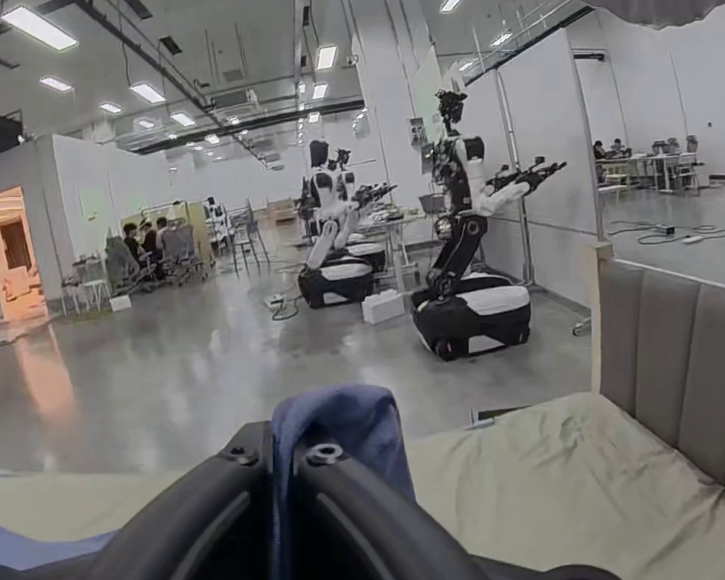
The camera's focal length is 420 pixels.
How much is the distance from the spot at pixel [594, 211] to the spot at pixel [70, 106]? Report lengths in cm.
About 784.4 cm
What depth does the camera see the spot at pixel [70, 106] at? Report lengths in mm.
About 5729 mm
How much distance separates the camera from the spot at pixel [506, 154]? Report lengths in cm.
About 325.9 cm
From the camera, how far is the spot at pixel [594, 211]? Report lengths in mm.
About 2320 mm
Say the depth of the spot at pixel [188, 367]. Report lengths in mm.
About 3046 mm
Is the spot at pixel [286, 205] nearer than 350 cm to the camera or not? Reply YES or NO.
NO
